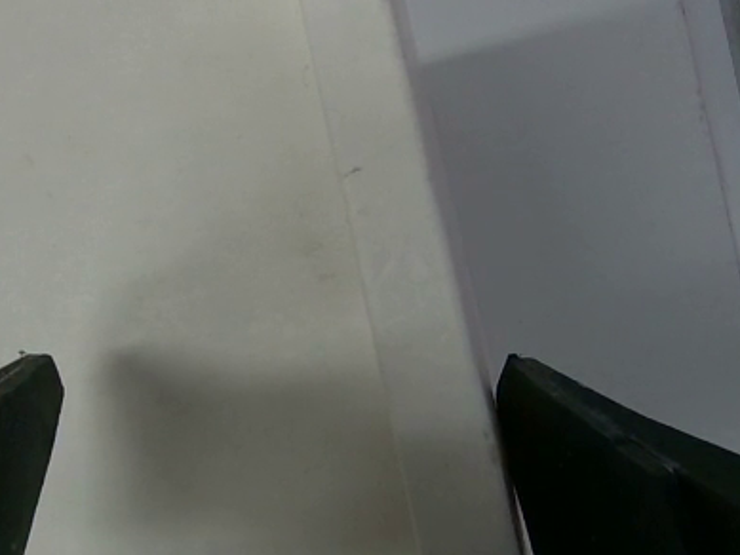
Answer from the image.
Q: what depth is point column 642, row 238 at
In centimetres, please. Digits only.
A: 37.6
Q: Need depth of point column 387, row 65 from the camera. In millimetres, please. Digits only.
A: 122
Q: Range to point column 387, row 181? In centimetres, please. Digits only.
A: 12.1
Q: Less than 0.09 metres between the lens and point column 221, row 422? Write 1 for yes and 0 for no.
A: 0
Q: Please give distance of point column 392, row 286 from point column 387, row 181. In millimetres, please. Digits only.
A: 17
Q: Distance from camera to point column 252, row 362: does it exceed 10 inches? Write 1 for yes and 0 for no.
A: 0
